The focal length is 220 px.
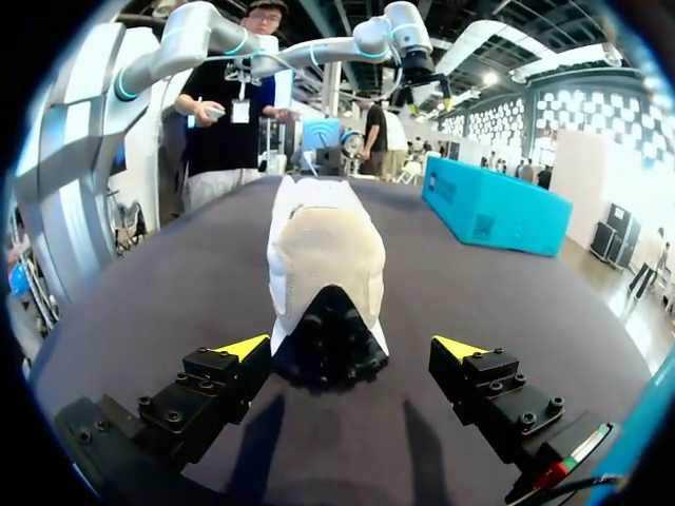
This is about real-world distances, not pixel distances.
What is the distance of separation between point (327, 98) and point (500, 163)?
16.760ft

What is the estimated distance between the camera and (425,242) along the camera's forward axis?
1.204 feet

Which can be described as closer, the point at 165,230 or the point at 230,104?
the point at 165,230

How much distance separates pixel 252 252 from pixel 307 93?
256.30 inches

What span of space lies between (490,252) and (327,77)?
6324 mm

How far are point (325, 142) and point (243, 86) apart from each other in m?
2.218

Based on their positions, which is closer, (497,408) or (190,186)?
(497,408)

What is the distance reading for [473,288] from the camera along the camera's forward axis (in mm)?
259

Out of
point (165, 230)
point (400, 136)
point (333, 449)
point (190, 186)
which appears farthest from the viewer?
point (400, 136)

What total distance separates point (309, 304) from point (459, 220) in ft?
1.235

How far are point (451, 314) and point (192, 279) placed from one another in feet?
1.027

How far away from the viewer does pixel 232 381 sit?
0.069 meters

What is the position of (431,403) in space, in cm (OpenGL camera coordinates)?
(5.8, -10.5, -12.9)

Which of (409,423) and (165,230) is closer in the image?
(409,423)

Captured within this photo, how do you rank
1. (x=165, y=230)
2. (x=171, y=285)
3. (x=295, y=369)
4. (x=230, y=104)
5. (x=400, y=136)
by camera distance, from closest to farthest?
(x=295, y=369) < (x=171, y=285) < (x=165, y=230) < (x=230, y=104) < (x=400, y=136)

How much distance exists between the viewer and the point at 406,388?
0.465 feet

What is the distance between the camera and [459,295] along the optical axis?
24.4 cm

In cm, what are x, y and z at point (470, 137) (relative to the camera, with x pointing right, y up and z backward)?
(362.2, 371.7, -534.0)

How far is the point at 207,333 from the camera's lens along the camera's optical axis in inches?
6.54

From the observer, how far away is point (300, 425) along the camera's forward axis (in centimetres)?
11.2

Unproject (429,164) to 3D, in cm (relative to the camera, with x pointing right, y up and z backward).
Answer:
(23.3, 28.3, -59.7)

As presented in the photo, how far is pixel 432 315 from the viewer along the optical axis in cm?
21.3

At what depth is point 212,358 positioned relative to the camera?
7.1cm
